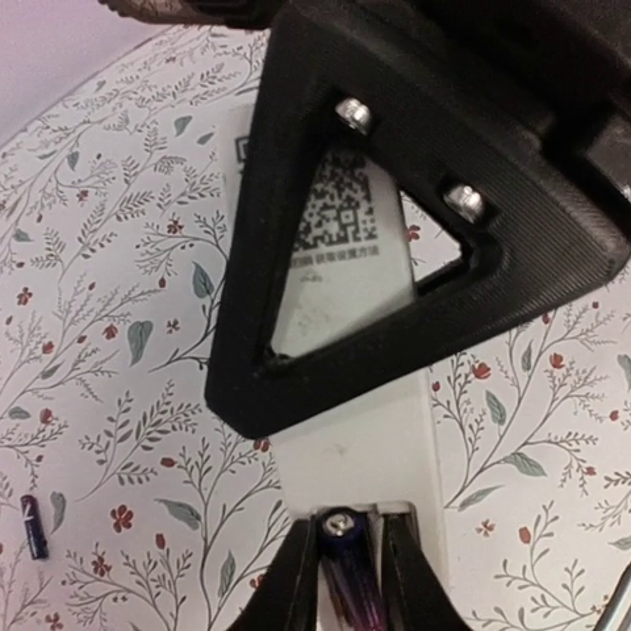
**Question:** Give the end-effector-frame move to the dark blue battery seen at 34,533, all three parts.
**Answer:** Head 202 mm left, 134 mm down and 72 mm forward.

